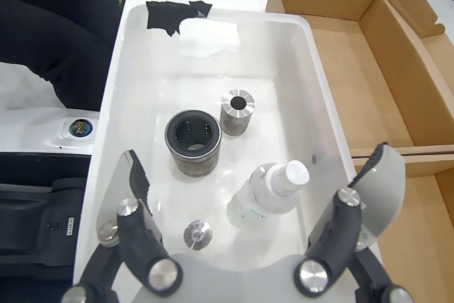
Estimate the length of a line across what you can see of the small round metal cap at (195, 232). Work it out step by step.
Physical span ~ 2.4 cm
Edges: (188, 225), (208, 244)
Apparent span = sqrt((208 - 188)**2 + (244 - 225)**2) = 28 px
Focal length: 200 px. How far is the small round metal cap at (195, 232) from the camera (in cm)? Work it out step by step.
Depth = focal length * physical span / apparent span = 200 * 2.4 / 28 = 17.1 cm
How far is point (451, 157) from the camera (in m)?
0.223
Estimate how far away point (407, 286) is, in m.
0.219
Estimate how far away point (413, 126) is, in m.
0.304
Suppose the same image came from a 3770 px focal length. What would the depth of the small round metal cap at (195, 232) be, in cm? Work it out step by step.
Depth = focal length * physical span / apparent span = 3770 * 2.4 / 28 = 323.1 cm
